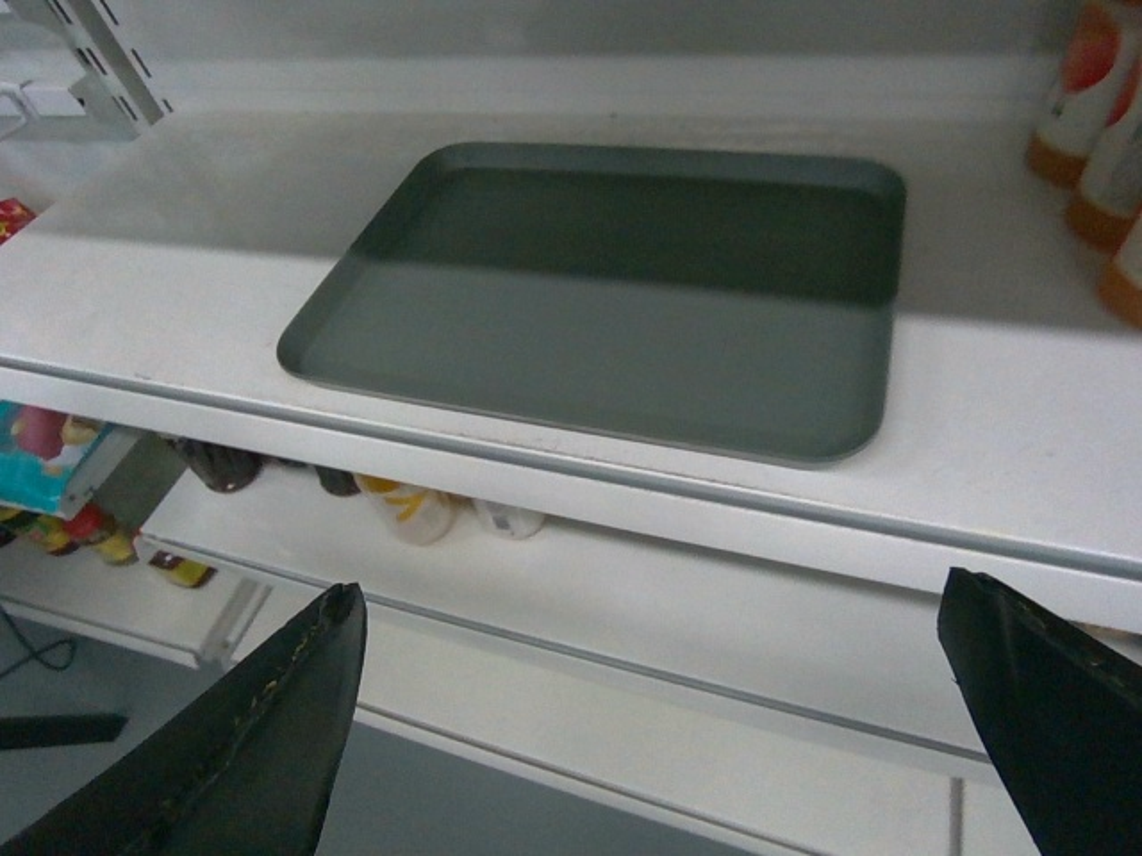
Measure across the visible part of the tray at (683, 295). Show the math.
Physical size ~ 35.3 cm
Endpoints: (342, 259), (892, 318)
Apparent size = sqrt((892 - 342)**2 + (318 - 259)**2) = 553 px
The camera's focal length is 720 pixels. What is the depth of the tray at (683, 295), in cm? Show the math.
Distance from the camera = focal length * physical size / apparent size = 720 * 35.3 / 553 = 46.0 cm
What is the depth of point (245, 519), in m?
0.757
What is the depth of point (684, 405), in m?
0.373
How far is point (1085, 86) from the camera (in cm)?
40.3
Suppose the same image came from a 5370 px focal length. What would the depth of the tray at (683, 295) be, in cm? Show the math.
Distance from the camera = focal length * physical size / apparent size = 5370 * 35.3 / 553 = 342.8 cm
